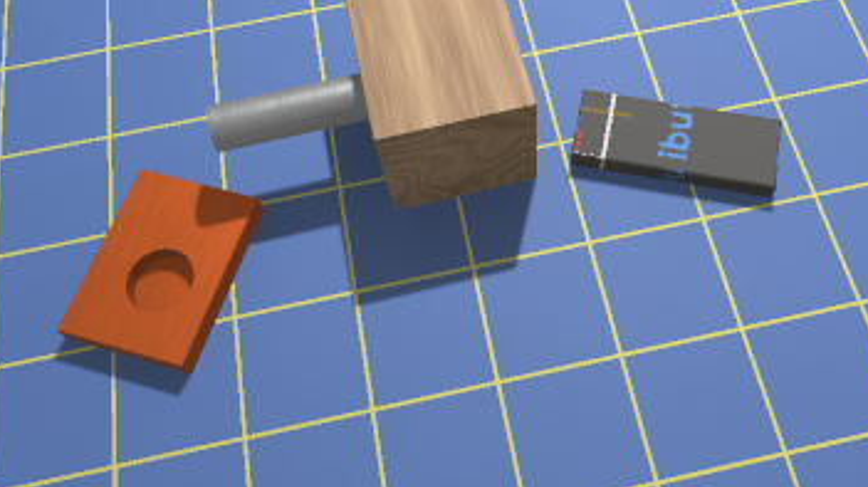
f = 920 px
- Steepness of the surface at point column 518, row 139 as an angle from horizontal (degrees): 90
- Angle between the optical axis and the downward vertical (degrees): 24
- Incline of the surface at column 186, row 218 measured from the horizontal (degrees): 0
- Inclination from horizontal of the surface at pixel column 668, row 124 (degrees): 0
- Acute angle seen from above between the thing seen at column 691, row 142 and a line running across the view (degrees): 14
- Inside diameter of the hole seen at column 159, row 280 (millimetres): 25
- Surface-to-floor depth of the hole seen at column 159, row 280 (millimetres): 8
